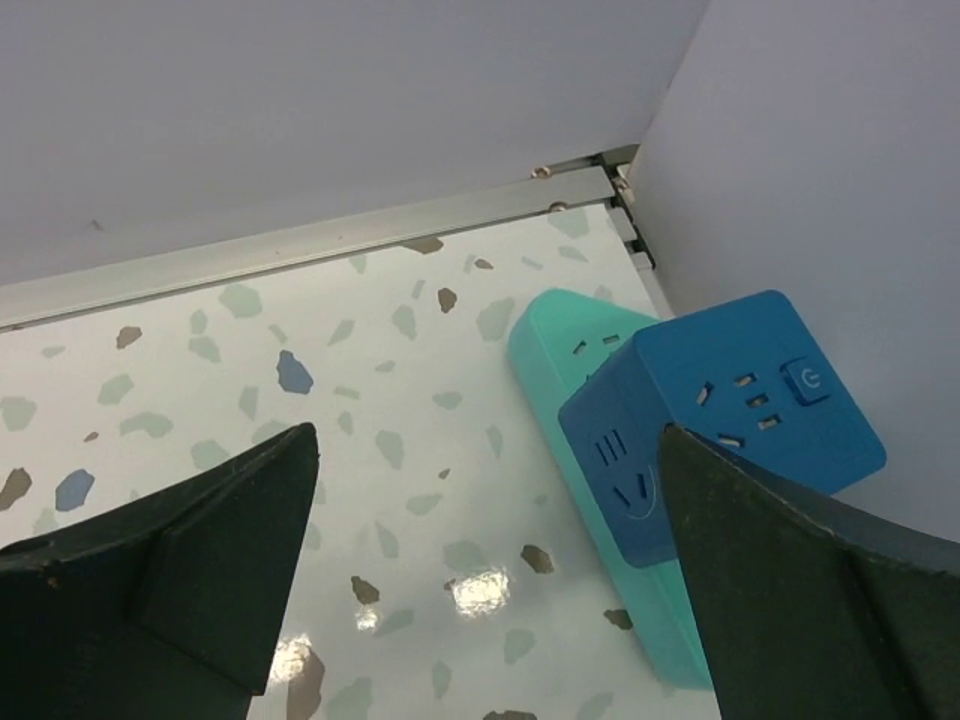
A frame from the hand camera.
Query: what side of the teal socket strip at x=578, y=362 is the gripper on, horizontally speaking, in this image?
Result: left
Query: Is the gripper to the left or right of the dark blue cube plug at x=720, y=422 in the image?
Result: left
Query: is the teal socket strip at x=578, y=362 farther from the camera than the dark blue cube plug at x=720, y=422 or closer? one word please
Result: farther
